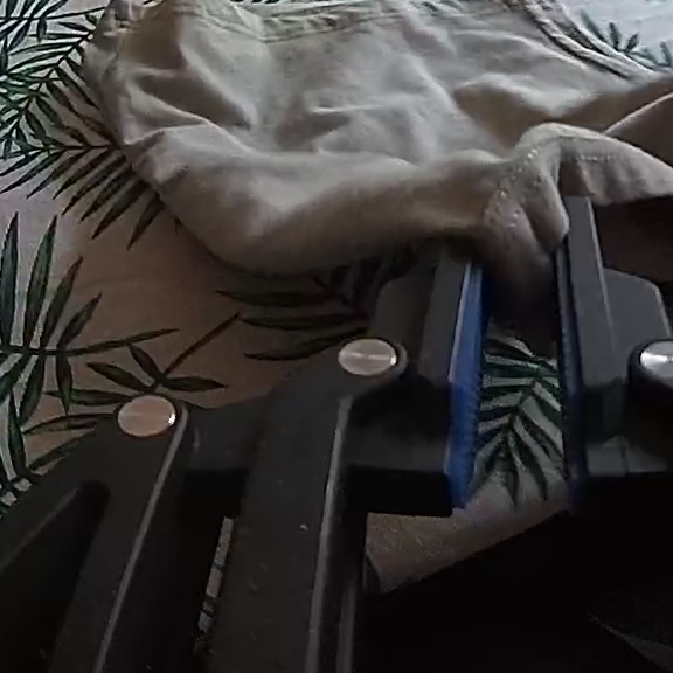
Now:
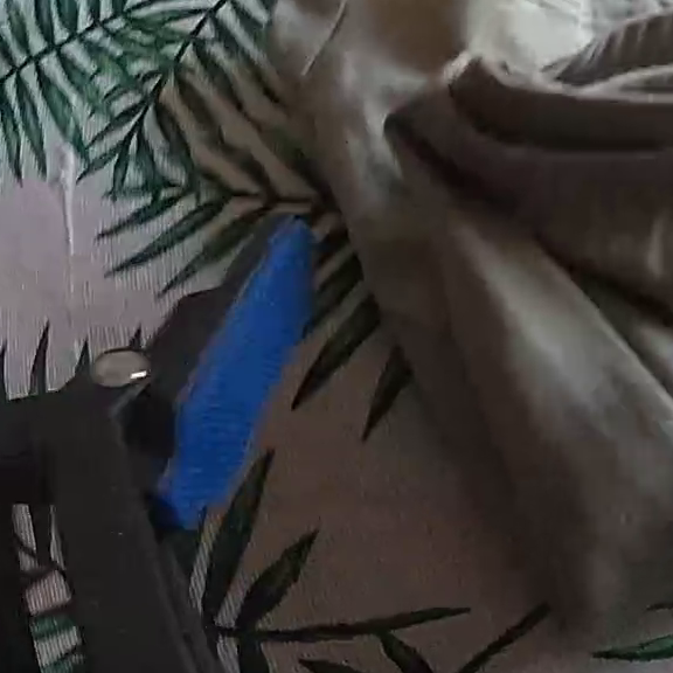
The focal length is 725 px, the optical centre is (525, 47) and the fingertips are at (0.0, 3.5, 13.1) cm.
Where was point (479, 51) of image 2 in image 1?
[186, 54]
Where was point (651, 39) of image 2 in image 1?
[304, 44]
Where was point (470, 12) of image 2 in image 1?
[181, 33]
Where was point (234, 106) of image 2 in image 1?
[67, 108]
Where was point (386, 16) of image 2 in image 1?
[141, 43]
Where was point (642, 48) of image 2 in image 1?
[298, 50]
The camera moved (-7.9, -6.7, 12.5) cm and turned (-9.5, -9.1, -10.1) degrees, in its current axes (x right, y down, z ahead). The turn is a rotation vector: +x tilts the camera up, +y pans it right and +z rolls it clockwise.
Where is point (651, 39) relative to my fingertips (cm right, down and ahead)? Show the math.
Match in image 1: (304, 44)
Lens distortion: too large to triangulate
Depth by eye ≈ 15.8 cm
Right of the camera = (x − centre x) × depth / focal length = (651 − 525) × 15.8 / 725 = 2.7 cm
Down from the camera = (y − centre y) × depth / focal length = (39 − 47) × 15.8 / 725 = -0.2 cm
Offset = (right, down, depth) − fingertips = (2.7, -0.2, 15.8) − (0.0, 3.5, 13.1) = (2.7, -3.7, 2.7) cm
If I closed now, would that point be between the fingertips? no
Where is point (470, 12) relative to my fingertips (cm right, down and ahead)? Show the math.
Match in image 1: (181, 33)
Lens distortion: too large to triangulate
Depth by eye ≈ 16.9 cm
Right of the camera = (x − centre x) × depth / focal length = (470 − 525) × 16.9 / 725 = -1.3 cm
Down from the camera = (y − centre y) × depth / focal length = (12 − 47) × 16.9 / 725 = -0.8 cm
Offset = (right, down, depth) − fingertips = (-1.3, -0.8, 16.9) − (0.0, 3.5, 13.1) = (-1.3, -4.3, 3.8) cm
If I closed now, would that point be between the fingertips? no
